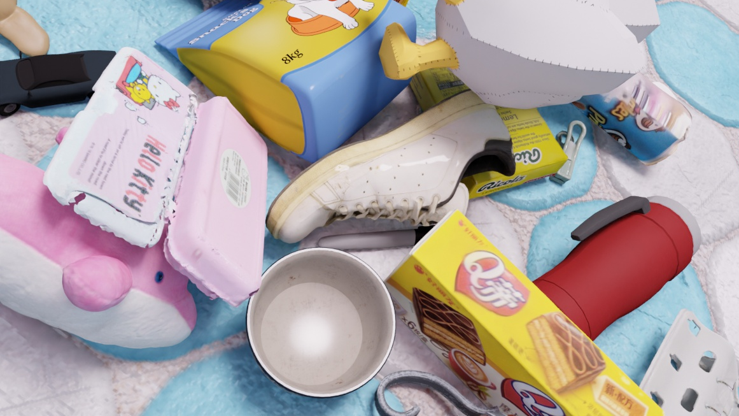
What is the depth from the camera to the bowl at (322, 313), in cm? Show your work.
Opposite edges: (321, 248), (321, 397)
Actual size across the line of sight ≈ 12.0 cm
Size in the image = 397 − 248 = 149 px
Focal length ≈ 580 px
Distance from the camera = focal length × actual size / size in the image = 580 × 12.0 / 149 = 46.7 cm
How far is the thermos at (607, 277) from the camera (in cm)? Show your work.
Opposite edges: (561, 311), (683, 205)
Actual size across the line of sight ≈ 15.8 cm
Size in the image = √((683 − 561)² + (311 − 205)²) = 162 px
Distance from the camera = focal length × actual size / size in the image = 580 × 15.8 / 162 = 56.6 cm
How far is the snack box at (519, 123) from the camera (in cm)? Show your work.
Opposite edges: (446, 68), (512, 187)
Actual size across the line of sight ≈ 14.9 cm
Size in the image = √((512 − 446)² + (187 − 68)²) = 136 px
Distance from the camera = focal length × actual size / size in the image = 580 × 14.9 / 136 = 63.5 cm
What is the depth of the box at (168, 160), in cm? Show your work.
Opposite edges: (57, 149), (261, 277)
Actual size across the line of sight ≈ 17.9 cm
Size in the image = √((261 − 57)² + (277 − 149)²) = 241 px
Distance from the camera = focal length × actual size / size in the image = 580 × 17.9 / 241 = 43.1 cm
